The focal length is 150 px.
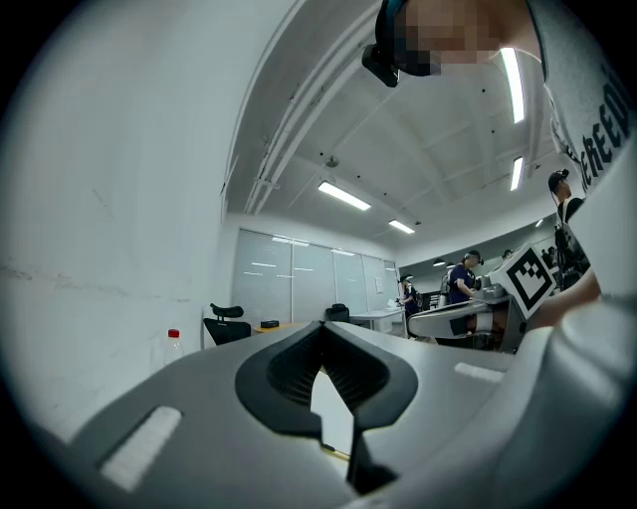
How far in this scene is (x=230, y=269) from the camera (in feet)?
7.10

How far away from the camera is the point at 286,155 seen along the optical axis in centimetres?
157.8

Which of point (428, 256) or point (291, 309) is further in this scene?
point (428, 256)

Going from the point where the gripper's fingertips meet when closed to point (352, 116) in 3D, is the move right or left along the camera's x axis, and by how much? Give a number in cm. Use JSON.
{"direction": "right", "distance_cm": 52.1}

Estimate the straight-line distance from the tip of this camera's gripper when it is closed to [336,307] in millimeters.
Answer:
2961

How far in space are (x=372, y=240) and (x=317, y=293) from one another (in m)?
2.75

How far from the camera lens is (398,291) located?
15.554 ft

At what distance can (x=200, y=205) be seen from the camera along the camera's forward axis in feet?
2.17

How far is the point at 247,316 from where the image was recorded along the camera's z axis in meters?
2.14

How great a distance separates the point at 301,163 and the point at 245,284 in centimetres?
234.0

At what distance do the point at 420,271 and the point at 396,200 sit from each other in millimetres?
3208

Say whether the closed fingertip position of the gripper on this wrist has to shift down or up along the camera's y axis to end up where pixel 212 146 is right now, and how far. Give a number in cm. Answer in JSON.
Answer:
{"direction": "up", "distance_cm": 55.1}

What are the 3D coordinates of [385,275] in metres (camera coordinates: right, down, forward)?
(2.104, 0.743, 4.518)

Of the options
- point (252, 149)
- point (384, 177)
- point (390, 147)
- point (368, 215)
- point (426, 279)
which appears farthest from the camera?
point (426, 279)

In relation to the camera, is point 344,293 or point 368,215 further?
point 368,215

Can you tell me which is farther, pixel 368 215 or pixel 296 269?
pixel 368 215

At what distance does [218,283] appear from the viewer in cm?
200.1

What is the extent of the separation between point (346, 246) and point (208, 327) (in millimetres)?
3336

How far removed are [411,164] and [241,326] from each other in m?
4.07

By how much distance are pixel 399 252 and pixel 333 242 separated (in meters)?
3.14

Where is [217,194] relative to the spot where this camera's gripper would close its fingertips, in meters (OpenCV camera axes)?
(-0.861, -0.542, 0.961)

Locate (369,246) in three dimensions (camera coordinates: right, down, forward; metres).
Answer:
(1.542, -0.202, 4.470)

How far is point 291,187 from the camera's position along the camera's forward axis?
303.4cm

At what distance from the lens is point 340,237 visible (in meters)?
3.81

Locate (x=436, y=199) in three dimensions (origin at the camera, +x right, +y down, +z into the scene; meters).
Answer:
(3.525, -1.612, 3.723)

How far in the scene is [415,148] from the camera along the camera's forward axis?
232.0 cm

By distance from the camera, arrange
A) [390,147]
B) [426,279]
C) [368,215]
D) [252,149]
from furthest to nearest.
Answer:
[426,279], [368,215], [390,147], [252,149]
